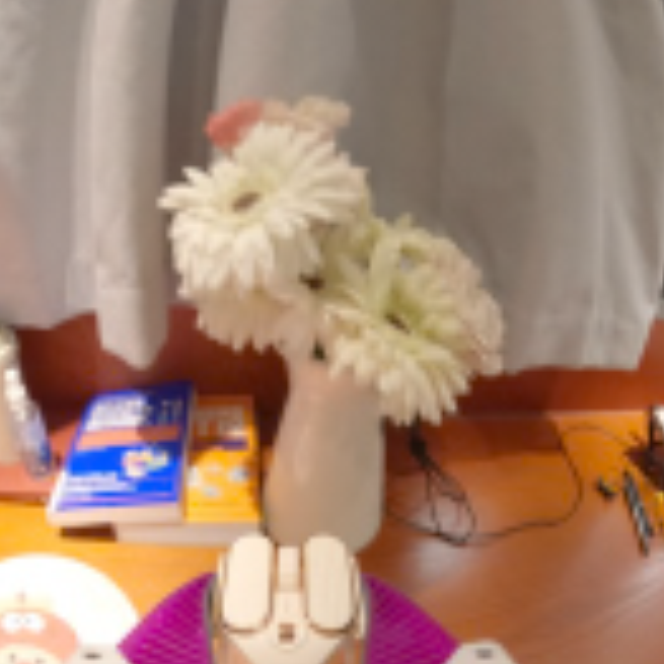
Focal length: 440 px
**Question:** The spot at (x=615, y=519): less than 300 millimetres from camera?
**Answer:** No

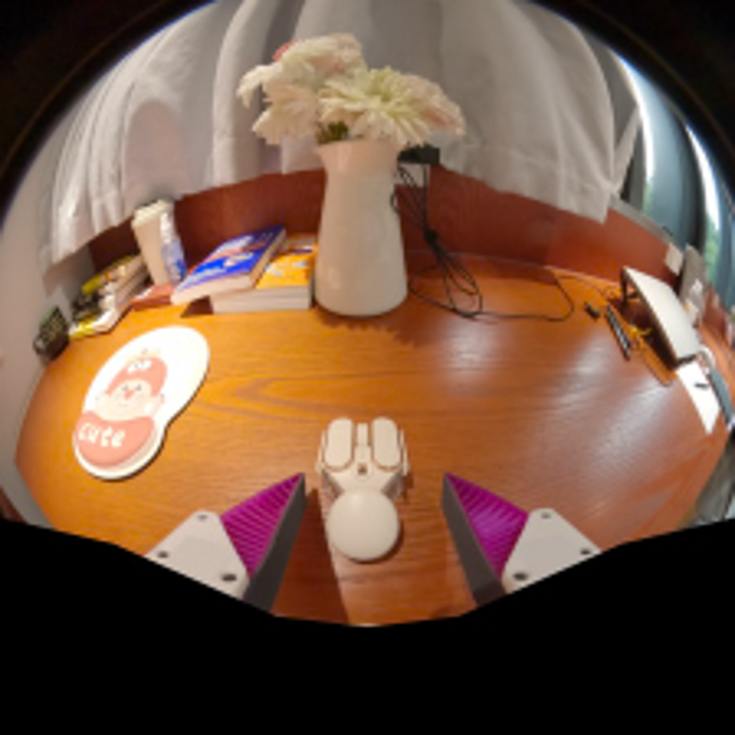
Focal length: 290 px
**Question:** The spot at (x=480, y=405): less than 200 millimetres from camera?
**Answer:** No

